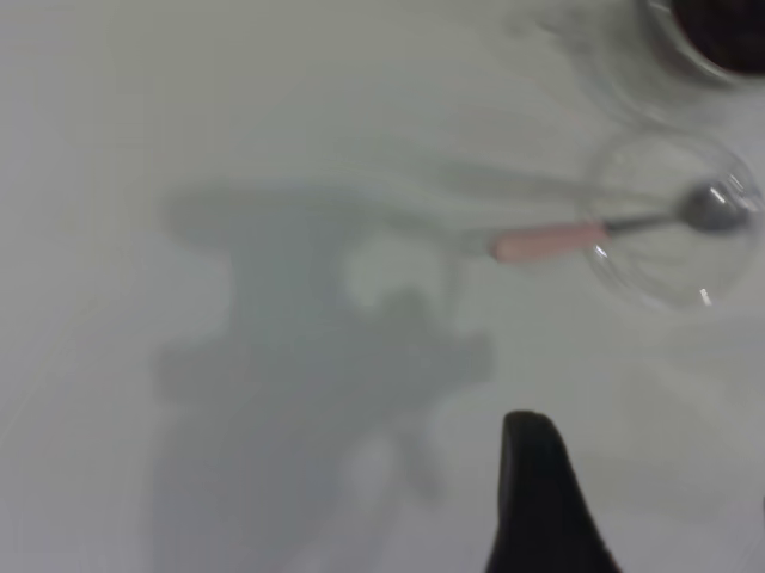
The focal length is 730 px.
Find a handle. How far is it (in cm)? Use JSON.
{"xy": [548, 241], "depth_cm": 34.8}
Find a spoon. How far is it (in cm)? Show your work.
Pixel: (710, 209)
Edge pixels: (496, 237), (742, 204)
Size in pixels = √((742 − 496)² + (237 − 204)²) = 248 px
Actual size ≈ 12.4 cm
Distance from the camera = focal length × actual size ÷ size in pixels = 730 × 12.4 ÷ 248 = 36.5 cm
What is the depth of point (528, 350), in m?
0.358
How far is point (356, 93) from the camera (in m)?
0.346
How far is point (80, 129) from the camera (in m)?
0.334
